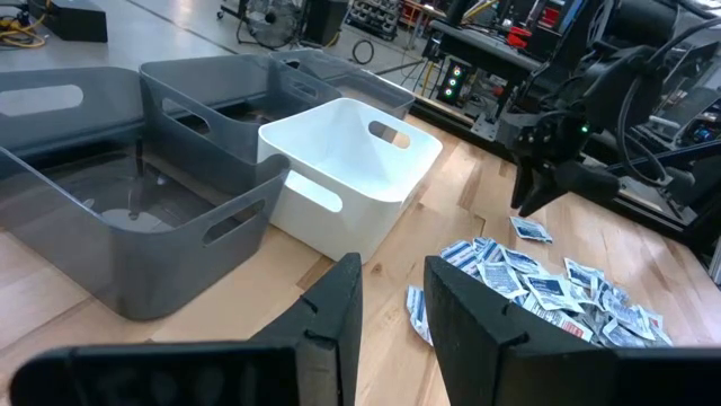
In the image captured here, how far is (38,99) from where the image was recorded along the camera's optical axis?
0.32 m

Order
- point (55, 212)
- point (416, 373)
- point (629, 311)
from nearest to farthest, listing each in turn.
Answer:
point (55, 212) < point (416, 373) < point (629, 311)

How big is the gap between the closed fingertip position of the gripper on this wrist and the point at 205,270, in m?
0.20

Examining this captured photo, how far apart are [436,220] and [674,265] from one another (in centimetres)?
45.4

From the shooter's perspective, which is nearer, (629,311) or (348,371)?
(348,371)

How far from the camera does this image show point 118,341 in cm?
23.3

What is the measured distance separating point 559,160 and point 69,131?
51.3 centimetres

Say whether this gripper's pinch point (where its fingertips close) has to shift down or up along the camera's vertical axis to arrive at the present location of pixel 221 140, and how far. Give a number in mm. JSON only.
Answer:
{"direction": "up", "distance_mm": 79}

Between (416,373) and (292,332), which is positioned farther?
(416,373)

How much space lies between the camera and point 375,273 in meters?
0.35

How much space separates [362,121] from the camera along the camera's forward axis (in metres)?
0.46

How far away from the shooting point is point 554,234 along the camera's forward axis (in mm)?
548

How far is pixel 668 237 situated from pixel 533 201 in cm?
45.6

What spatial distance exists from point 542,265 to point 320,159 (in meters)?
0.31

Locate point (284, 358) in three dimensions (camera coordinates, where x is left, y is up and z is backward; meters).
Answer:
(0.008, -0.015, -0.035)

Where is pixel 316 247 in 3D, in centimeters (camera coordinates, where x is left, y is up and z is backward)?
(4.4, -4.2, -34.1)

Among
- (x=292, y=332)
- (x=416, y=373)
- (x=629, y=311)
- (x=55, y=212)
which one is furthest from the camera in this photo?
(x=629, y=311)

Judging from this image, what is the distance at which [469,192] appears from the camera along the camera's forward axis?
0.57m

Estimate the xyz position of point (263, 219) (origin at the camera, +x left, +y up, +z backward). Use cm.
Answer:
(8.3, -1.3, -30.1)

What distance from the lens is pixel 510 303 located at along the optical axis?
2.93 inches

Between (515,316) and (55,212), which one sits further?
(55,212)

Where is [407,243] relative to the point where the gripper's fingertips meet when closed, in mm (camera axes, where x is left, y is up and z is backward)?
(-39, -26, -298)

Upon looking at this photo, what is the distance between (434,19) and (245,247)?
5.087ft

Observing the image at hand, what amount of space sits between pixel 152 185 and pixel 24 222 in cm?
11.6

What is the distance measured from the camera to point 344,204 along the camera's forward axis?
298 mm

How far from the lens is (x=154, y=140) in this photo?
0.39 metres

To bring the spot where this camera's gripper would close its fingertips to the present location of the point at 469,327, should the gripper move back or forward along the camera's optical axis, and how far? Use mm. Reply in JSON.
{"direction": "back", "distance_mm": 37}
